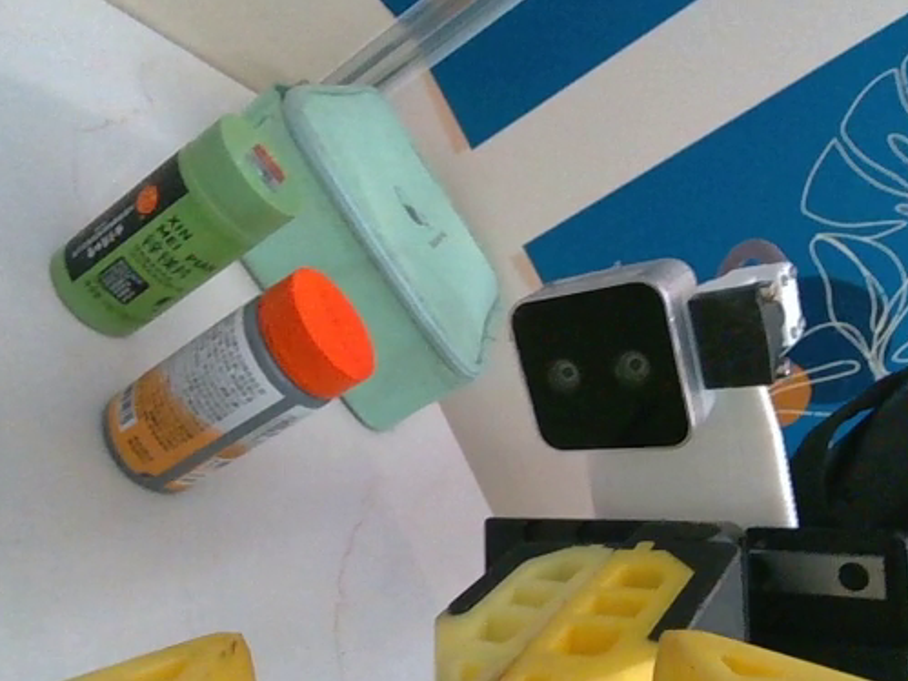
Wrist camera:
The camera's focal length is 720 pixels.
As the wrist camera sees it, which direction, right or left, brings the gripper toward contact with the orange-capped bottle at pixel x=233, y=386? Return JSON. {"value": "left"}
From the camera's view, which side of the orange-capped bottle at pixel x=233, y=386, left or right, is farther from the gripper? Return JSON. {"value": "left"}
Would a small pan to the left move the green bottle at pixel x=195, y=223 closer to the edge of the picture? Return JSON. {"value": "no"}
